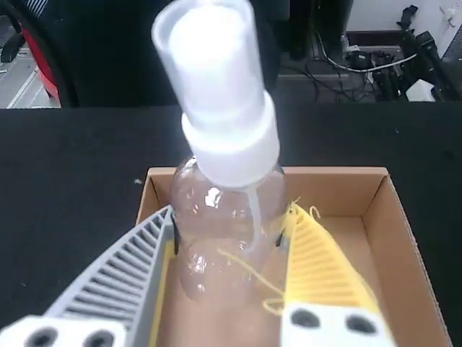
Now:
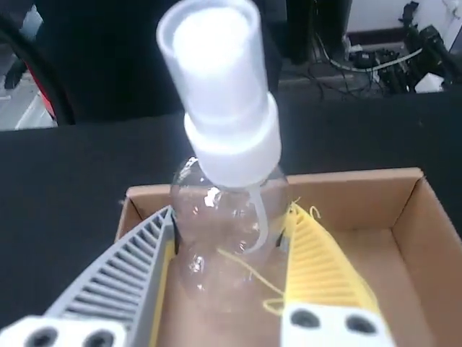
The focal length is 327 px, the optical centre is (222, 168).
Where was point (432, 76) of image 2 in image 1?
[422, 82]
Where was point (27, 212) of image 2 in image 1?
[50, 185]
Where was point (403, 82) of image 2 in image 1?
[395, 86]
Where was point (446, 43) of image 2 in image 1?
[439, 50]
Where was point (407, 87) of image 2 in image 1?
[398, 91]
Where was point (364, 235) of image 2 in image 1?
[339, 220]
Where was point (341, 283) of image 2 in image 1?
on the gripper
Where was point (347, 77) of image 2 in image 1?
[342, 77]
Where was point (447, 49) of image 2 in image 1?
[440, 57]
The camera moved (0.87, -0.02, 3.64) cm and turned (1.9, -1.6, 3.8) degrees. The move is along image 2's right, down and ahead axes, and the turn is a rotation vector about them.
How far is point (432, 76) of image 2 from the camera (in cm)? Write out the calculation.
Same point in image 1: (422, 82)
Lens distortion: small
Corrected for the turn = (422, 82) rotated by (-1.9, 1.6, -3.8) degrees = (427, 79)
Parallax in x = 427 - 432 = -5 px, too small to triangulate
Depth ≈ 123.8 cm
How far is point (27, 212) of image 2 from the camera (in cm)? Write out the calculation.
Same point in image 1: (50, 185)
Lens distortion: small
Corrected for the turn = (50, 185) rotated by (-1.9, 1.6, -3.8) degrees = (63, 207)
Parallax in x = 63 - 27 = 36 px
Pixels from centre = 63 - 222 = -159 px
Depth = (focal length * move right - pixels from centre * move ahead) / parallax = (327 * 0.87 - (-159) * 3.64) / 36 = (284.49 - (-578.76)) / 36 = 863.25 / 36 = 24.0 cm
